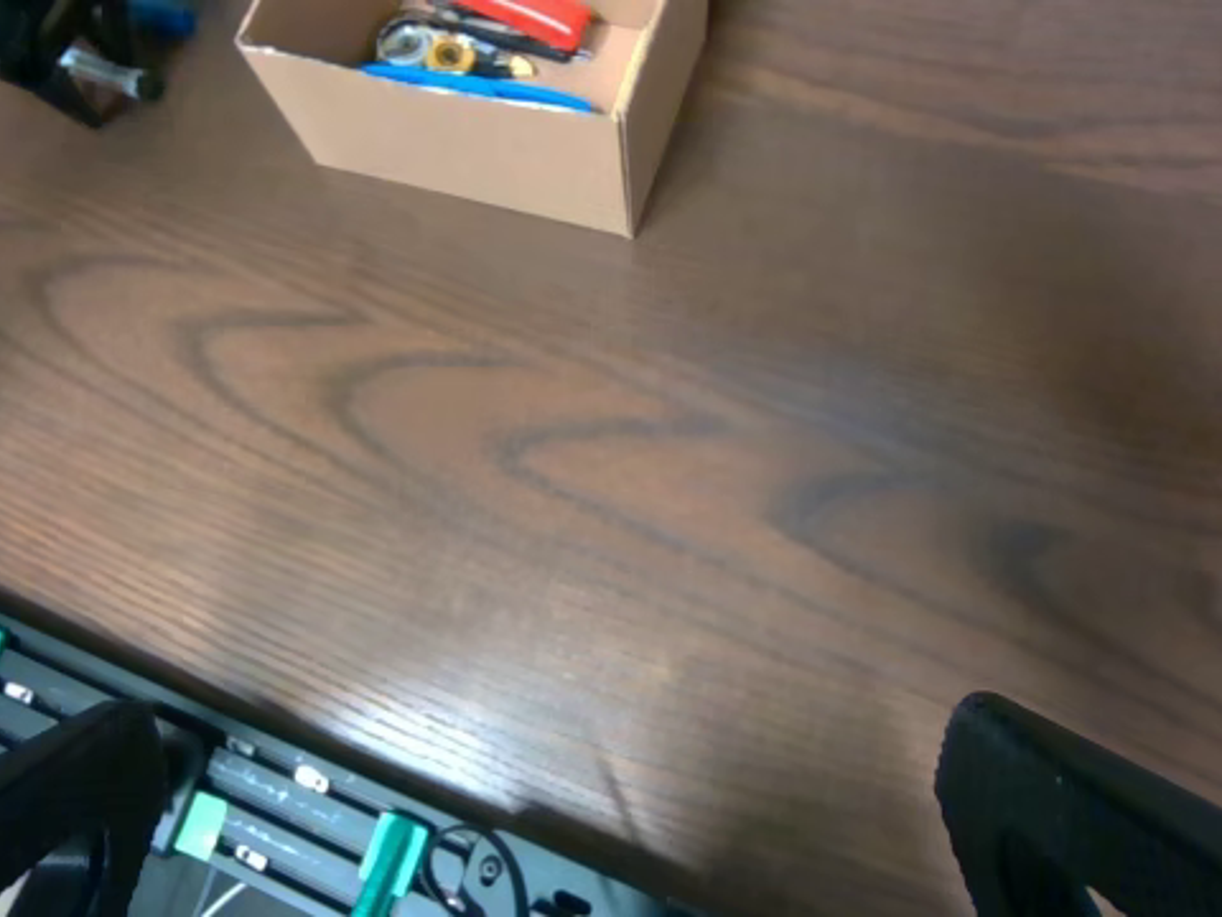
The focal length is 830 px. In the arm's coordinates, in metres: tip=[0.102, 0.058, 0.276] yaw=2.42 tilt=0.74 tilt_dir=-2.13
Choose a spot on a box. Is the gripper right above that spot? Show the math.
Box: pixel (553, 164)
Going straight down, the gripper lands at: (641, 723)
Gap right in the image ≈ -0.032 m
Gap up in the image ≈ 0.251 m
Image right, in the arm's axes = (cos(yaw), sin(yaw)) = (cos(2.42), sin(2.42)) = (-0.751, 0.661)
Image up, in the arm's axes = (-sin(yaw), cos(yaw)) = (-0.661, -0.751)
Move = gap right × image right + gap up × image up = -0.032 × (-0.751, 0.661) + 0.251 × (-0.661, -0.751) = (-0.142, -0.210) m
Goal = tip + move = (0.102, 0.058) + (-0.142, -0.210) = (-0.040, -0.152) m
Distance to move = √((-0.142)² + (-0.210)²) = 0.254 m
Lined up (within 0.02 m)? 0.254 ≥ 0.02, so no
